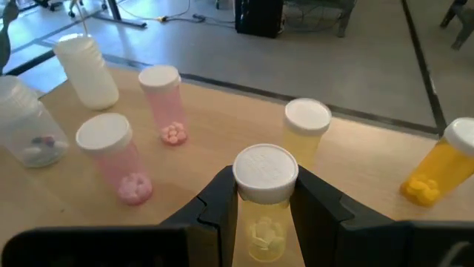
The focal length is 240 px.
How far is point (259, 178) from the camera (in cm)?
8.9
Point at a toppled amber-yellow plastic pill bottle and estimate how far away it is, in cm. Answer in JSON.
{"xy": [445, 169], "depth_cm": 14.2}
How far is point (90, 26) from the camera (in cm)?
272.9
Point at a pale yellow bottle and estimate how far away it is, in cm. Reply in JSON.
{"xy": [265, 166], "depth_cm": 9.3}
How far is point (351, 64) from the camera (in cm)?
229.0
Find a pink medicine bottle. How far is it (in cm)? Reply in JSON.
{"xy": [158, 78], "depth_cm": 15.8}
